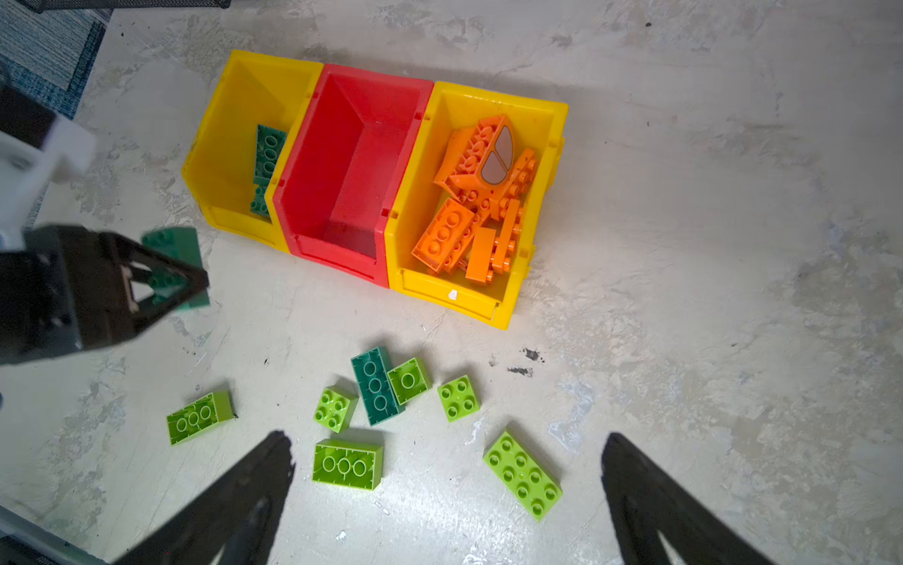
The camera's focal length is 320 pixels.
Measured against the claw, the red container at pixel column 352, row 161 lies left.
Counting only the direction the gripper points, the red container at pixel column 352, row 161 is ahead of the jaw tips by 338 millimeters.
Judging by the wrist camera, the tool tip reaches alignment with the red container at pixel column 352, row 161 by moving up.
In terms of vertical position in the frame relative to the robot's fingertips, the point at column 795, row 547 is further down.
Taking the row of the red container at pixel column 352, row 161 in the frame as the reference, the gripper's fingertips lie below it.
